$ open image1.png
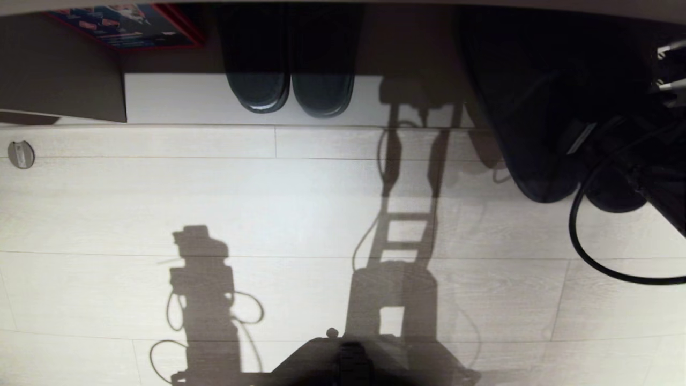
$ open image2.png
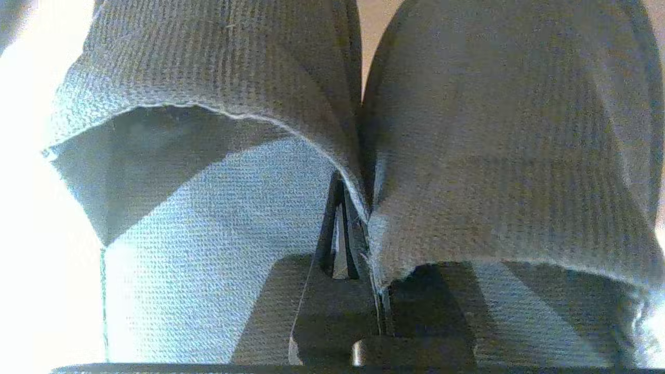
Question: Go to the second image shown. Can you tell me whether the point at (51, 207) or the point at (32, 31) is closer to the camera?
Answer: point at (32, 31)

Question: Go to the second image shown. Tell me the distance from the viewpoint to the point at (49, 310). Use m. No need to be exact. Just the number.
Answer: 0.29

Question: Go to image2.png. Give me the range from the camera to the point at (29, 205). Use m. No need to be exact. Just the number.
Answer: 0.29

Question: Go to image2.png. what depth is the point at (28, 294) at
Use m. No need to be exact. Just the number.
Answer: 0.29

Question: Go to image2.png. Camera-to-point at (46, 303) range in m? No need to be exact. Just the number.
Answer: 0.29

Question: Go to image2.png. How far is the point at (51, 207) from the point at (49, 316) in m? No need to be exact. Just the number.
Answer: 0.10

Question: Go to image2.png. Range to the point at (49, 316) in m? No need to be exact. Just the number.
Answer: 0.29

